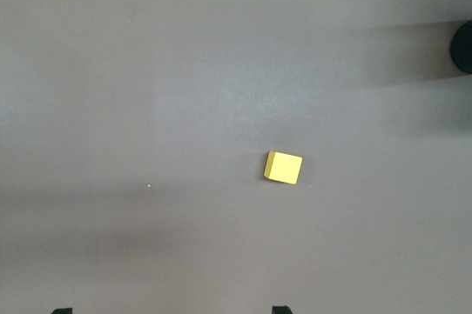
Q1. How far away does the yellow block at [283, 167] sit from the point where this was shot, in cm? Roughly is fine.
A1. 60 centimeters.

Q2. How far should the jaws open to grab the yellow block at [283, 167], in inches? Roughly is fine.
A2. 2 inches.

